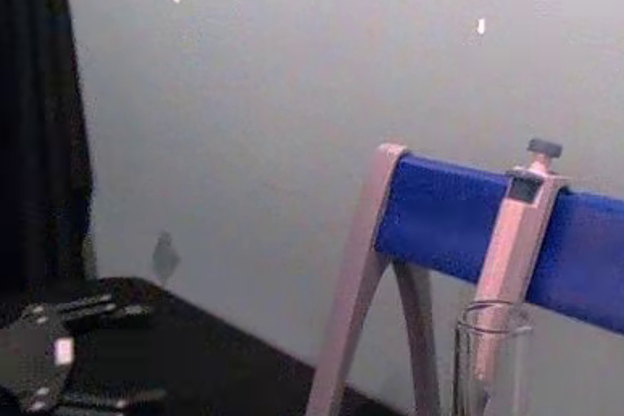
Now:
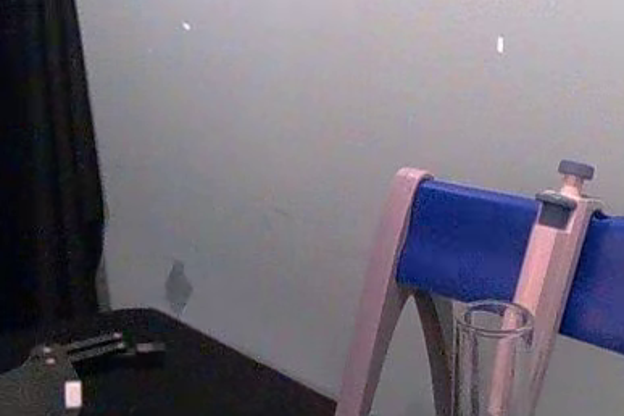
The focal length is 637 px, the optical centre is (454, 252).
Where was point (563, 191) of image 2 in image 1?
[532, 167]
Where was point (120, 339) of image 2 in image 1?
[109, 301]
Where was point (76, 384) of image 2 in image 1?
[67, 342]
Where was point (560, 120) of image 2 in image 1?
[536, 100]
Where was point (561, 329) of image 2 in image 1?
[527, 298]
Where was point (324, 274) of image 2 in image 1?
[308, 246]
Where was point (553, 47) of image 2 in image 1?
[532, 30]
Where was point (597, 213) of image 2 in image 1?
[563, 189]
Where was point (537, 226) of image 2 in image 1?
[507, 200]
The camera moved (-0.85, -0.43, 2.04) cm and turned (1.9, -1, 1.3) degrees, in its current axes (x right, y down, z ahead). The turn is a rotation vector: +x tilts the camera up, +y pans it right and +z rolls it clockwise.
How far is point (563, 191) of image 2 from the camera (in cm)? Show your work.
Same point in image 1: (532, 167)
Lens distortion: small
Corrected for the turn = (532, 167) rotated by (-1.9, 1, -1.3) degrees = (541, 186)
Parallax in x = 541 - 563 = -22 px
Pixels from centre = 541 - 454 = 87 px
Depth = (focal length × move right - pixels from centre × move ahead) / parallax = (637 × (-0.85) - 87 × 2.04) / (-22) = (-541.45 - 177.48) / (-22) = -718.93 / (-22) = 32.7 cm
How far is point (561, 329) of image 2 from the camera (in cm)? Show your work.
Same point in image 1: (527, 298)
Lens distortion: small
Corrected for the turn = (527, 298) rotated by (-1.9, 1, -1.3) degrees = (540, 318)
Parallax in x = 540 - 561 = -21 px
Pixels from centre = 540 - 454 = 86 px
Depth = (focal length × move right - pixels from centre × move ahead) / parallax = (637 × (-0.85) - 86 × 2.04) / (-21) = (-541.45 - 175.44) / (-21) = -716.89 / (-21) = 34.1 cm
